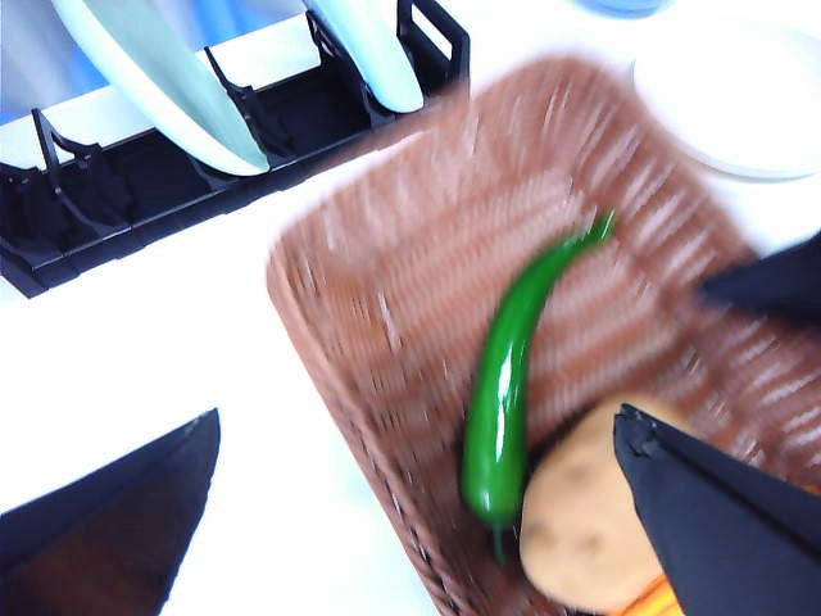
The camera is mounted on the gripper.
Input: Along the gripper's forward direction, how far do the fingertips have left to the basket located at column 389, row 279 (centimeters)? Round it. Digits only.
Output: 24
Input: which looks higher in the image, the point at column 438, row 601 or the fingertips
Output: the fingertips
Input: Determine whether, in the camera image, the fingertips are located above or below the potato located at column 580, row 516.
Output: above
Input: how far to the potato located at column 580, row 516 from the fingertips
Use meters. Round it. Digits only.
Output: 0.05
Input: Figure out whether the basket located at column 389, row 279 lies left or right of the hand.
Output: left
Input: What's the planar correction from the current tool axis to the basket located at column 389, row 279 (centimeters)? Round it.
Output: left: 2; down: 4
